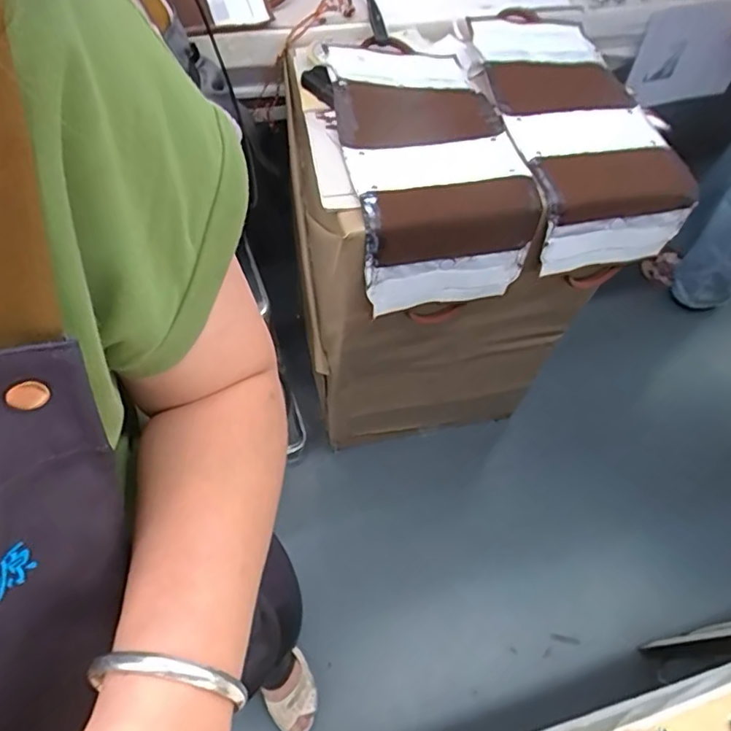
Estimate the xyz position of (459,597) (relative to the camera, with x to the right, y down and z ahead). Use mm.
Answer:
(215, 530, 1275)

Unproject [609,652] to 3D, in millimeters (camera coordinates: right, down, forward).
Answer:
(500, 589, 1142)

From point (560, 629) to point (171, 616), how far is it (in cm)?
118.8

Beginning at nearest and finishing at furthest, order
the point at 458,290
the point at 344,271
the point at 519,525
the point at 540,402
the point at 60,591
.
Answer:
the point at 60,591 < the point at 344,271 < the point at 458,290 < the point at 519,525 < the point at 540,402

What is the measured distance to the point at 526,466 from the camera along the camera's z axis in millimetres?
1534

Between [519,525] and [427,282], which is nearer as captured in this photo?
[427,282]

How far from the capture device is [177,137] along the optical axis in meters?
0.216

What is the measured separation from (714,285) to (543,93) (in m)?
0.763

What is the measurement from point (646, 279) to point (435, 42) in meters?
1.018

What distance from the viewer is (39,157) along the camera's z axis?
0.548ft

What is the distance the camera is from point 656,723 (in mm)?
437

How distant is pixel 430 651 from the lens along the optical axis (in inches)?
45.95

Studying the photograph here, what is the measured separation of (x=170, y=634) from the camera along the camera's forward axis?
205mm

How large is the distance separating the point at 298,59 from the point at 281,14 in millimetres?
131

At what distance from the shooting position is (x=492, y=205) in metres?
0.773

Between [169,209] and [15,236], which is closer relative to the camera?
[15,236]

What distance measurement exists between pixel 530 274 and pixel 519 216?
0.110 meters

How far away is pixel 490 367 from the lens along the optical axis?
1.140m

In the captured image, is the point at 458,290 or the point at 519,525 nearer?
the point at 458,290

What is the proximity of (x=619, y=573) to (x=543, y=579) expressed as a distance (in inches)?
7.03

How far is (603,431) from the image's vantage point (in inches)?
63.27

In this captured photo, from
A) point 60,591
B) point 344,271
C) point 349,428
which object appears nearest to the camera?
point 60,591

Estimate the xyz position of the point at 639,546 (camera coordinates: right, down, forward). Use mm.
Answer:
(671, 442, 1364)
